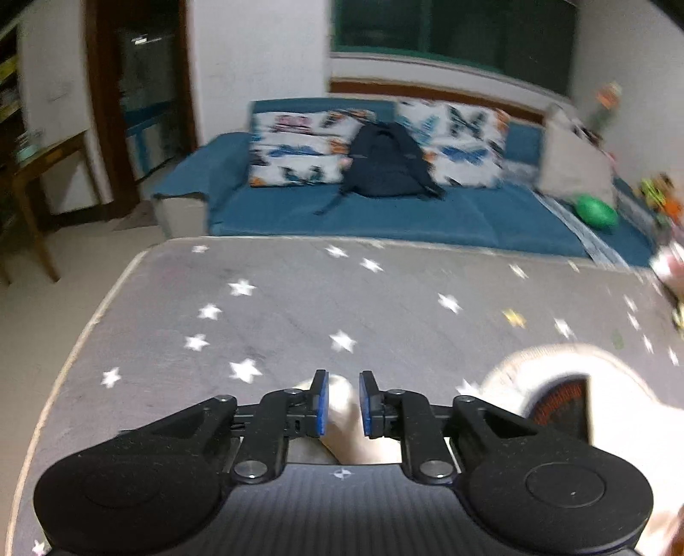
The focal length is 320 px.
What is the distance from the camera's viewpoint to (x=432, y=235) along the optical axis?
1106 mm

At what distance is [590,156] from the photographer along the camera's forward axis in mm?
1339

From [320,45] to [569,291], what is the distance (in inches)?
66.76

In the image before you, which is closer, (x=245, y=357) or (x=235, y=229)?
(x=245, y=357)

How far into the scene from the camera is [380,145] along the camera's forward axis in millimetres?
1258

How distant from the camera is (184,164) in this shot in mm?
1084

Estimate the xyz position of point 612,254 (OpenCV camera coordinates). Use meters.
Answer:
(1.236, -0.216, 1.063)

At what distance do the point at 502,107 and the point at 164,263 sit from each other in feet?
7.16

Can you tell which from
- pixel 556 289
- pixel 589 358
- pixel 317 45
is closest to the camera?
pixel 589 358

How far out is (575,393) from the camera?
267 mm

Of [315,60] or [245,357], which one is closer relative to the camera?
[245,357]

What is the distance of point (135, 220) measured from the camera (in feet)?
6.26

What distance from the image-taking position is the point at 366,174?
1265 mm

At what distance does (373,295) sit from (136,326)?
0.944 feet

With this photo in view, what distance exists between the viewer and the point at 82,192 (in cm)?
173.6

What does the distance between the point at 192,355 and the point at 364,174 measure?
115.9 cm

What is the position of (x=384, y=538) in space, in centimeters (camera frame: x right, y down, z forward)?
(0.7, 3.9, 4.2)

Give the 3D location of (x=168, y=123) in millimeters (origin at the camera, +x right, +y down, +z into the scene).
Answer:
(-1815, -1829, 2538)

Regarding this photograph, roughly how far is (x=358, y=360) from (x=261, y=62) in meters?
1.77

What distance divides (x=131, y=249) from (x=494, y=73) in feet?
9.29

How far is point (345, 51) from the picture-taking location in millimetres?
1785

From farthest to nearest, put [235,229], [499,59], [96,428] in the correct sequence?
[499,59]
[235,229]
[96,428]

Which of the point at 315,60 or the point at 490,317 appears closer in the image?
the point at 490,317
